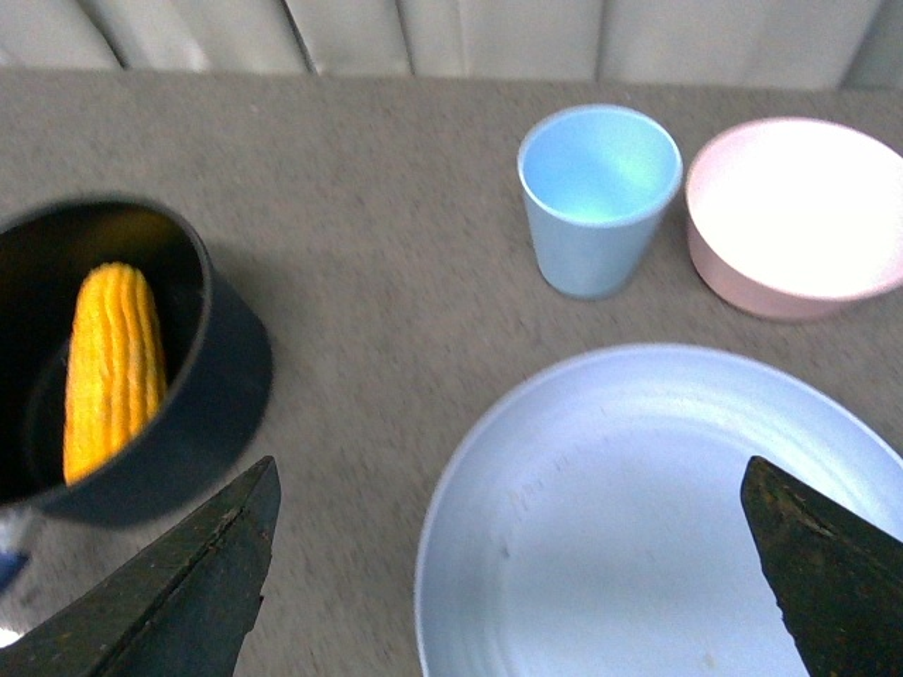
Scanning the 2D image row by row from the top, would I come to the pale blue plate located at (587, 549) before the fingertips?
no
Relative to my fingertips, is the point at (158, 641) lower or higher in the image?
lower
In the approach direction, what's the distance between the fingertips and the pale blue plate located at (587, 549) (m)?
0.102m
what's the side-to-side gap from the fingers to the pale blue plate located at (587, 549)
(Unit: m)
0.055m to the right
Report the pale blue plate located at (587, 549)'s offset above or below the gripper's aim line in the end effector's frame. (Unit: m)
0.142m down
